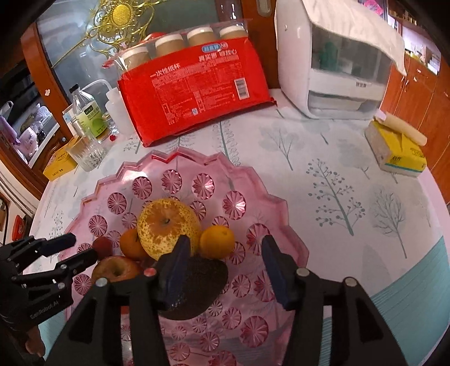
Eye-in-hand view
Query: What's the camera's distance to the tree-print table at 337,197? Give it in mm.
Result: Roughly 205 mm from the viewpoint.
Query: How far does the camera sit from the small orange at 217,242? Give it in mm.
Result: Looks like 149 mm.
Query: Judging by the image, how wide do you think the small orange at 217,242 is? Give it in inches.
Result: Approximately 1.3 in.
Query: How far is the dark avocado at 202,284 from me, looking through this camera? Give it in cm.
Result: Close to 12.8 cm.
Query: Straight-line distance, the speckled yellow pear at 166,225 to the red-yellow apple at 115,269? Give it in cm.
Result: Roughly 7.3 cm in a straight line.
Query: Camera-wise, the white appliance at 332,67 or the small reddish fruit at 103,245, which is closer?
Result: The small reddish fruit is the nearer one.
